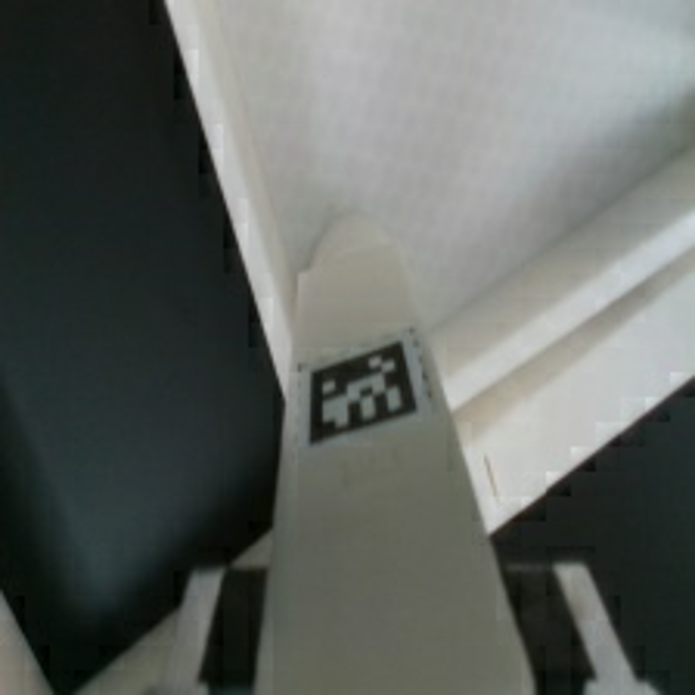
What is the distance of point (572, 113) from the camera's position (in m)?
0.167

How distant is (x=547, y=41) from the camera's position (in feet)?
0.534

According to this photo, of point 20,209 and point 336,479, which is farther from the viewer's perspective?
point 20,209

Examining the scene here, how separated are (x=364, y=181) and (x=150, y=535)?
0.116 metres

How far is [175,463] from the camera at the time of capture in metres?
0.190

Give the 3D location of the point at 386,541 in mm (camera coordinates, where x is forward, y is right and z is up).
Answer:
(70, 5, -16)

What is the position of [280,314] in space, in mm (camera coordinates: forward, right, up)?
(148, -22, 5)

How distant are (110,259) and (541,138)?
15.2 cm

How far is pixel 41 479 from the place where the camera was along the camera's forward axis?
18.9 centimetres

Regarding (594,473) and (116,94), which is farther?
(594,473)

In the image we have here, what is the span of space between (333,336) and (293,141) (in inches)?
2.58

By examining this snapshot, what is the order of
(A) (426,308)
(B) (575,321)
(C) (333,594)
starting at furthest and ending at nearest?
1. (A) (426,308)
2. (B) (575,321)
3. (C) (333,594)

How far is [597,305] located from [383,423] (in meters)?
0.098

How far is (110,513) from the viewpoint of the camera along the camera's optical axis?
19.3 centimetres

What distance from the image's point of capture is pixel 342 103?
16.4 cm

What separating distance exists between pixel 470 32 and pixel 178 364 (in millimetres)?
122

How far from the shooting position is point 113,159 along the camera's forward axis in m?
0.167

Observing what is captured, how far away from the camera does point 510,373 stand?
16.3 centimetres

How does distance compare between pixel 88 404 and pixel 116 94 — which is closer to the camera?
pixel 116 94

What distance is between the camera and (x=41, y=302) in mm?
176

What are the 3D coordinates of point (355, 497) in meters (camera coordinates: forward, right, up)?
(0.077, 0.000, -0.014)

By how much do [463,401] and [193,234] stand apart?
9.8 cm

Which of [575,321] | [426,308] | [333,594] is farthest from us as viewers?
[426,308]
